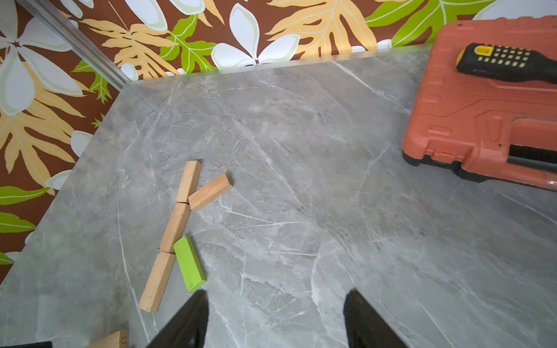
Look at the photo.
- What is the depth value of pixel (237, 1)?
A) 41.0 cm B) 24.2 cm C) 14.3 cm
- A
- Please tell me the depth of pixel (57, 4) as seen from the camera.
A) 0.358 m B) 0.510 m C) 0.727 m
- B
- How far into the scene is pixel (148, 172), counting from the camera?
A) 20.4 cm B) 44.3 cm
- B
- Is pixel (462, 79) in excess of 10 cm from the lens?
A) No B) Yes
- B
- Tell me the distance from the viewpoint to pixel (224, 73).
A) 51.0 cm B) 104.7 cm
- A
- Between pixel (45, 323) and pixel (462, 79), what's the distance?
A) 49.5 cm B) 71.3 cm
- B
